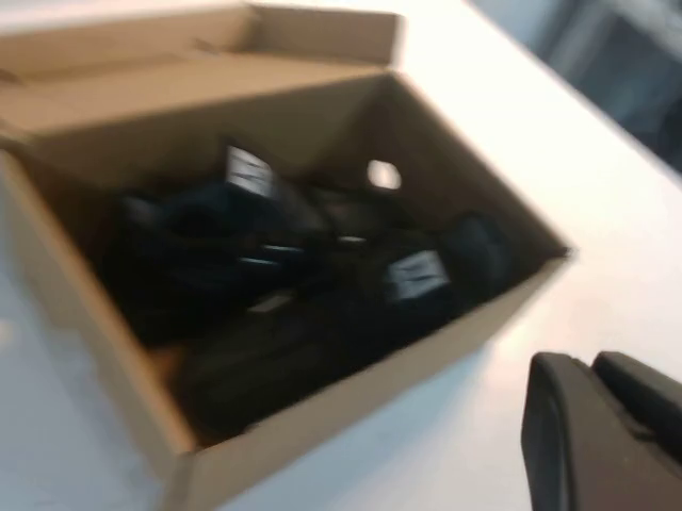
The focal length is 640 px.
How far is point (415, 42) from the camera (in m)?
0.835
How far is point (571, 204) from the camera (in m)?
0.726
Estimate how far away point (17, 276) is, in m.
0.452
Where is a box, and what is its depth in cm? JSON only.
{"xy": [110, 105], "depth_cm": 41.7}
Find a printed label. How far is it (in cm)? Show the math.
Position in the image: (418, 274)
Opposite edges: (394, 284), (442, 265)
Size in the image = sqrt((442 - 394)^2 + (284 - 265)^2) = 52 px
Real size: about 3.4 cm
Distance from the camera = focal length * real size / size in the image = 640 * 3.4 / 52 = 41.8 cm
